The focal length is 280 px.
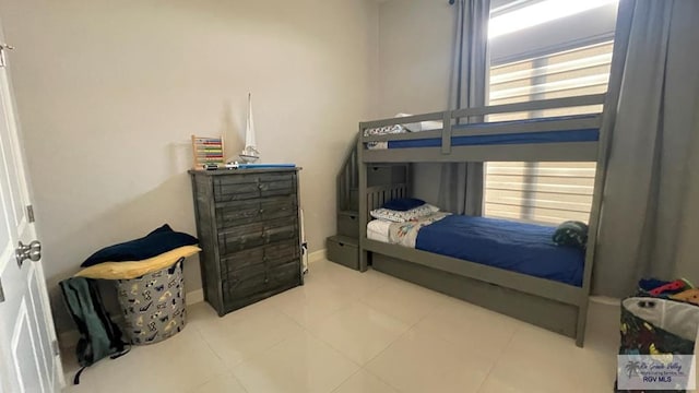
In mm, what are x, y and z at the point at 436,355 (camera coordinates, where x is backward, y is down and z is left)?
(-1739, 978, -534)

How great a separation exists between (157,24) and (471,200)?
309 cm

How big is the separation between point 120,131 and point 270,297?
5.53 ft

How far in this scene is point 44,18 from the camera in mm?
1682

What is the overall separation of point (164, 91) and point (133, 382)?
1.92 m

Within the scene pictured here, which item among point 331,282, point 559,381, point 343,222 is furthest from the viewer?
point 343,222

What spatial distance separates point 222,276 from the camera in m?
2.18

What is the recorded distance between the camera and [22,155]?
146 centimetres

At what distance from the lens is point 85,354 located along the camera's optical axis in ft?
5.54

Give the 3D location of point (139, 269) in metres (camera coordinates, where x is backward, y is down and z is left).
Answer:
(-1.75, 0.45, 1.30)

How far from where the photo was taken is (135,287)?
70.9 inches

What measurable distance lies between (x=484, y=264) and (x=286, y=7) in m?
2.94

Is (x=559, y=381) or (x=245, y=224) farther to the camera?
(x=245, y=224)

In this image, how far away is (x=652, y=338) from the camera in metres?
1.32

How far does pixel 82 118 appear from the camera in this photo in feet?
6.02

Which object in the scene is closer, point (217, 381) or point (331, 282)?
point (217, 381)

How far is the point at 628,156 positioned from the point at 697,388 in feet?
4.77

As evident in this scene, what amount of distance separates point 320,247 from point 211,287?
1317 millimetres

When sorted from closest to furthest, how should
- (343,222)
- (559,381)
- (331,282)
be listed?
(559,381) < (331,282) < (343,222)

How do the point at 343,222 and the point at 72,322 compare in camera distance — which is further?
the point at 343,222

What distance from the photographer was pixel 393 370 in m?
1.63

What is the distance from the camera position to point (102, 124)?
1904 millimetres

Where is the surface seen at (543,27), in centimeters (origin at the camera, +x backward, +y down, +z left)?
(-252, -150, -173)
